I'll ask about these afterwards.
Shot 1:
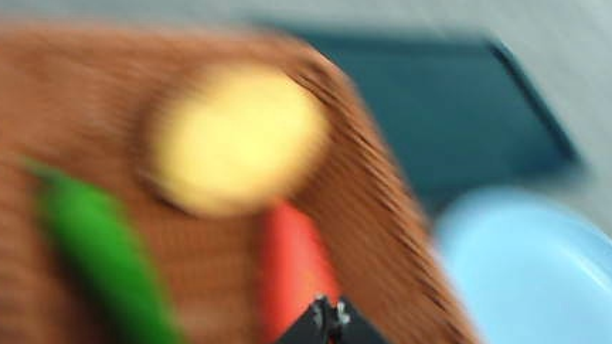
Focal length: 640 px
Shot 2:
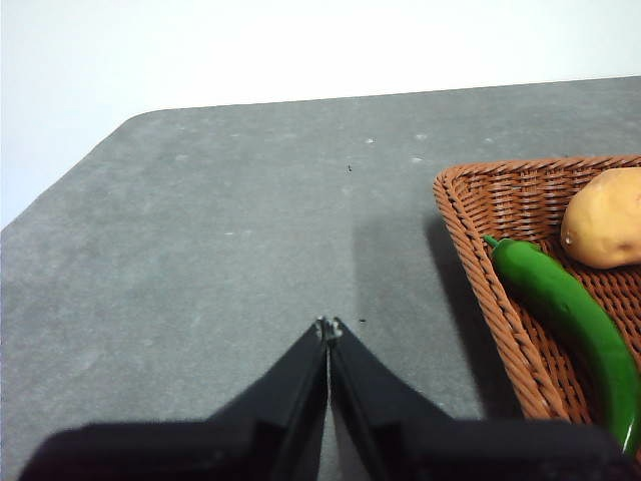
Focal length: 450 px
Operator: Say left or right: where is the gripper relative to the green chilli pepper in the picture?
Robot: Left
